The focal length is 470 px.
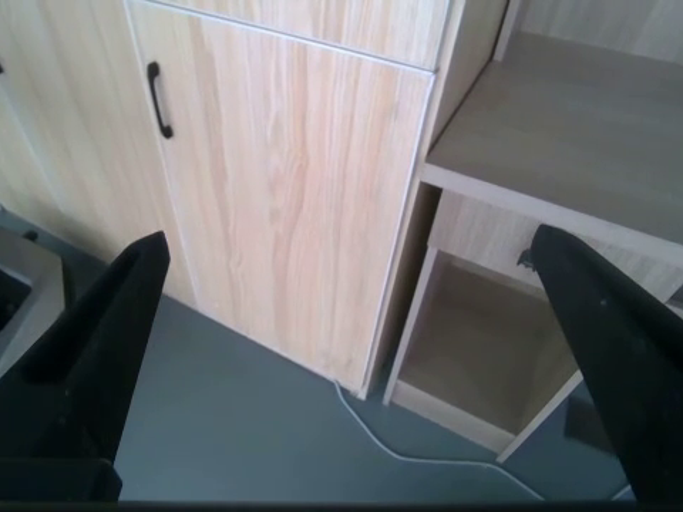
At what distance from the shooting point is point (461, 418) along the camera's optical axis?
3.152ft

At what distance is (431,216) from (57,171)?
0.79m

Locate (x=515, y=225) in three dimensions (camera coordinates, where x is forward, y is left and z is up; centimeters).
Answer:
(57.5, -20.7, 3.5)

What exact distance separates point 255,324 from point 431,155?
0.58 meters

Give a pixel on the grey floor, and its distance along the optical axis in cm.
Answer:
[248,413], 100.0 cm

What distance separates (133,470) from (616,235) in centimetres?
92.3

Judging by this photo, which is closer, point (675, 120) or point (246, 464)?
point (675, 120)

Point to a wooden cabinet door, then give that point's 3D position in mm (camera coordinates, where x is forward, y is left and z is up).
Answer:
(275, 185), at (695, 98, 103)

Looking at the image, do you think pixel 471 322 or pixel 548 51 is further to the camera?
pixel 471 322

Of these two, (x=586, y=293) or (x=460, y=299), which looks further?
(x=460, y=299)

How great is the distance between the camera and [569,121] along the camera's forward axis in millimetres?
645

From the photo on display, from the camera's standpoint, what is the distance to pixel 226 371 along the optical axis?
1057 millimetres

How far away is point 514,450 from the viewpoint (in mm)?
1000

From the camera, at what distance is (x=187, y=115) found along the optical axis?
2.243 feet

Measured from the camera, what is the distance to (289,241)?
766 millimetres

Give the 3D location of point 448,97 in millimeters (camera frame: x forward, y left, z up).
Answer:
(563, -125, 185)

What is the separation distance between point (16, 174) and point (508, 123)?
1081 millimetres

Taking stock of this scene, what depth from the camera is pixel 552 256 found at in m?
0.13

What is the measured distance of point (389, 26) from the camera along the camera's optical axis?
1.580 ft
